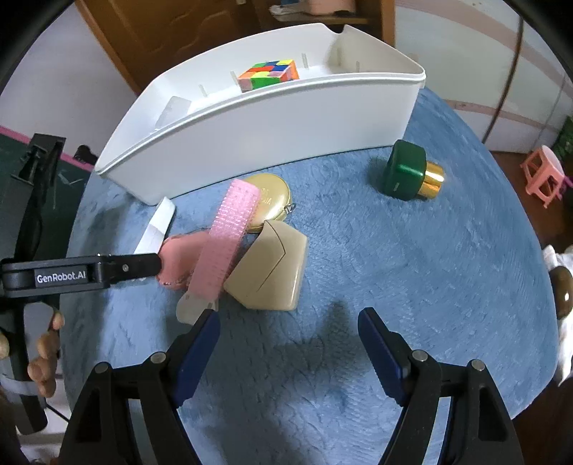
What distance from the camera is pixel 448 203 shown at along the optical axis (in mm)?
150

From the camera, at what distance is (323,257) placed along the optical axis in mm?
156

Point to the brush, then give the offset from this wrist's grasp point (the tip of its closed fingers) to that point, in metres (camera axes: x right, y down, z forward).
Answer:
(230, 232), offset (-0.040, -0.050, 0.013)

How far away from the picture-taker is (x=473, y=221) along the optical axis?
140 millimetres

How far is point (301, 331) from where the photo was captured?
0.141 metres

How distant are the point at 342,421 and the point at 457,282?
0.418 ft

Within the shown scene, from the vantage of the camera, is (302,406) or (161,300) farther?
(161,300)

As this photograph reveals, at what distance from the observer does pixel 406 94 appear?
0.386 feet

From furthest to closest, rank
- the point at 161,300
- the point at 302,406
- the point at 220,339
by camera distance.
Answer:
the point at 161,300 > the point at 220,339 > the point at 302,406

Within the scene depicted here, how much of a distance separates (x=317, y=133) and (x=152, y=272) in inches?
6.75

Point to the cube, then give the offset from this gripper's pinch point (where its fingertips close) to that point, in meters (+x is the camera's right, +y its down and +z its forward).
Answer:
(270, 73), offset (-0.022, -0.231, 0.052)

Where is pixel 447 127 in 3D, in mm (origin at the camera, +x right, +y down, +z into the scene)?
(186, -149, 179)

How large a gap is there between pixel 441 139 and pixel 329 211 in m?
0.161

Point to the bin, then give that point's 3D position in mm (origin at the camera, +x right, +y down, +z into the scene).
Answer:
[251, 131], at (-30, -93, 149)

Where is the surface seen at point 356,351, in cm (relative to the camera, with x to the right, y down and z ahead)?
(4.3, 6.4, 12.9)

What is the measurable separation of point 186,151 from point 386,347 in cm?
18.9

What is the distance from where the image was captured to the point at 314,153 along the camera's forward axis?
18.4 cm

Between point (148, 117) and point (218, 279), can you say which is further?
point (148, 117)

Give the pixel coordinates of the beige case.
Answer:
(270, 266)

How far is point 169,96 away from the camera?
0.855ft

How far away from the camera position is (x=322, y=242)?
159 millimetres
